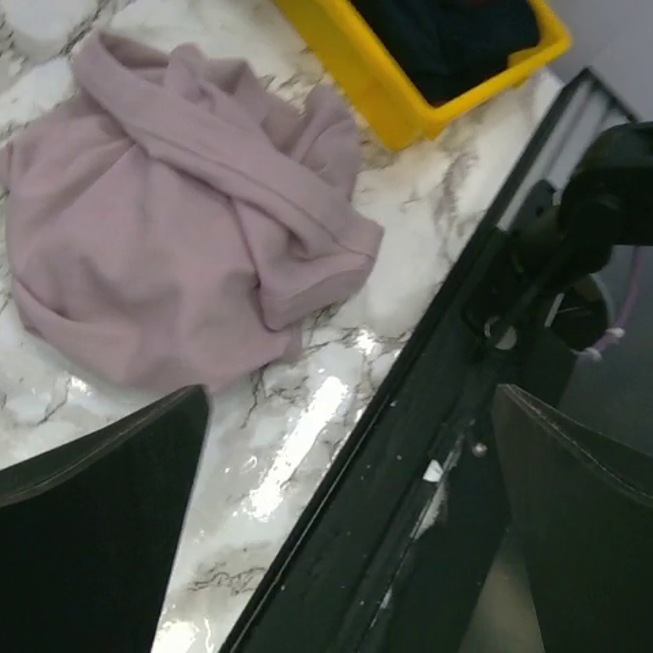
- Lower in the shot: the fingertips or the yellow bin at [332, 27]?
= the fingertips
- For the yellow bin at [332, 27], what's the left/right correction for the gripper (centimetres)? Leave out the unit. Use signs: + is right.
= -2.0
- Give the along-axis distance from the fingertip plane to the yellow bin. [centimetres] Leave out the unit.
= 37.9
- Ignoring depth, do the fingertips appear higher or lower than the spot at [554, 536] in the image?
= higher
